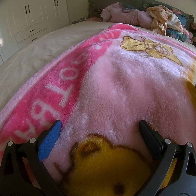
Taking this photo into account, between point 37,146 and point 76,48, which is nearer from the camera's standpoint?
point 37,146

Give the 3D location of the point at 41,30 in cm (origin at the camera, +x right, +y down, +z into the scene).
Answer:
(-123.9, -145.5, 131.5)

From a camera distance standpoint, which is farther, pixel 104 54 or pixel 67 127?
pixel 104 54

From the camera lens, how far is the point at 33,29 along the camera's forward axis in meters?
1.146

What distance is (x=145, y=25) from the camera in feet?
2.154

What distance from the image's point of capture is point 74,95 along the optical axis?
12.3 centimetres

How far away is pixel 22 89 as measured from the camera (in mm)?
152

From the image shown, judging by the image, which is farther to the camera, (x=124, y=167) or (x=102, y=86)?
(x=102, y=86)

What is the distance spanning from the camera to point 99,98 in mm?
113

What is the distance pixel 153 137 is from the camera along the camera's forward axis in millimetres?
67

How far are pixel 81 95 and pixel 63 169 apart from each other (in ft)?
0.315

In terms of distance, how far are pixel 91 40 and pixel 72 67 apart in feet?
0.515

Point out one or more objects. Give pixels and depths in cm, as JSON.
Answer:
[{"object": "pink blanket", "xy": [130, 90], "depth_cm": 11.7}]

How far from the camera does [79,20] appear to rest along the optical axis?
1706 millimetres

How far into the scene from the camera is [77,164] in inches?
2.95

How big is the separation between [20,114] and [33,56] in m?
0.331

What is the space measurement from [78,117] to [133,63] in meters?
0.133

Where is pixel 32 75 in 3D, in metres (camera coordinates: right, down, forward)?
(-0.178, -0.058, 0.199)
